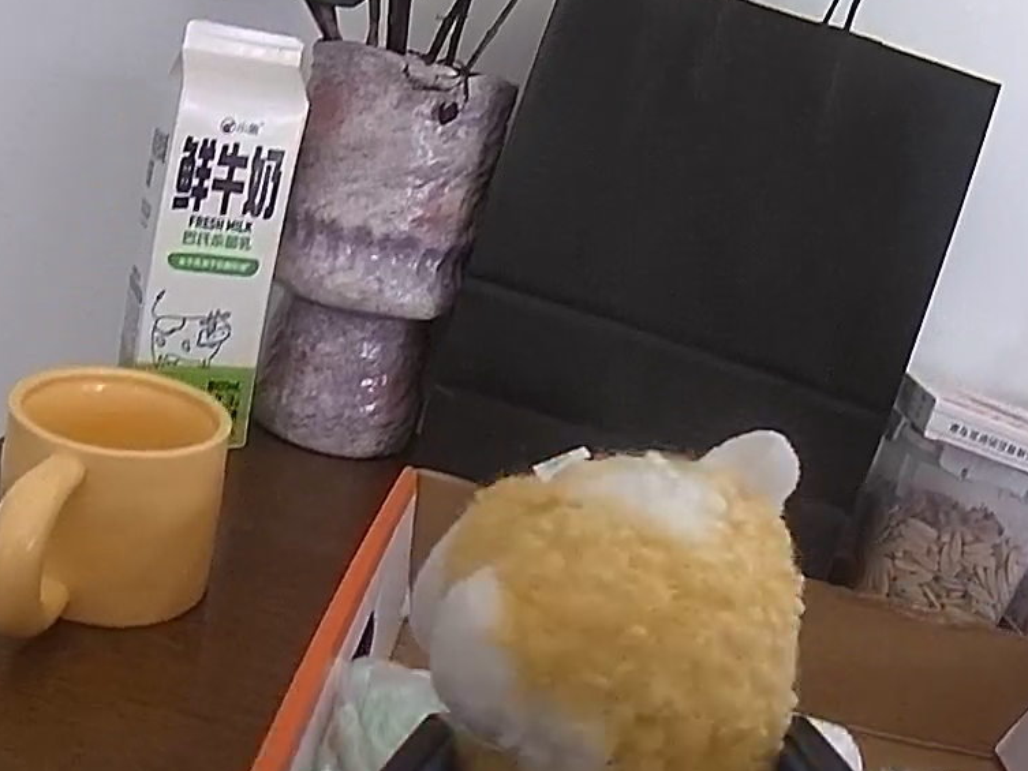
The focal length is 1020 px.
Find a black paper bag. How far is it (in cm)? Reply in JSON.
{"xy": [729, 190], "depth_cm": 54.5}
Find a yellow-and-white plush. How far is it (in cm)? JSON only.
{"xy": [608, 614], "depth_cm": 12.2}
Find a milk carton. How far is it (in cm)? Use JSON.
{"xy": [220, 165], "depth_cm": 49.0}
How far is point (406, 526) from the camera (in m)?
0.40
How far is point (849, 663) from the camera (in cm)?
45.8
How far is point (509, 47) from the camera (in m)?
0.60
